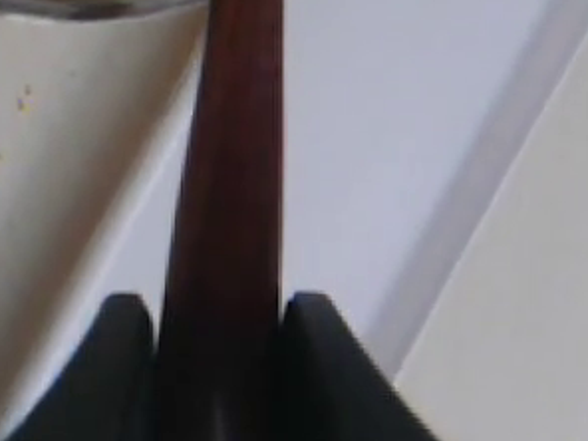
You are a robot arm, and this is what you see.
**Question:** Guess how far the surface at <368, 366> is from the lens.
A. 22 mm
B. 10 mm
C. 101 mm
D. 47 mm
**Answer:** C

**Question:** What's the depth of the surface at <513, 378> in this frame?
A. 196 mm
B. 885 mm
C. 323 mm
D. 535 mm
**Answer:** D

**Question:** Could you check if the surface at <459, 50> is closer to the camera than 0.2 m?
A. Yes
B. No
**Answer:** B

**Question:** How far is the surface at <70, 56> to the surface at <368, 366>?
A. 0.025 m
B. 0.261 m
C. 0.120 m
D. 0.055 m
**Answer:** C

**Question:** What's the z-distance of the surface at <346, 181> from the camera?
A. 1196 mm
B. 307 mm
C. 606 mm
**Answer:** B

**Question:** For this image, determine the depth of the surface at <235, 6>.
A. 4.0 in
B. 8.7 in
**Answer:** A

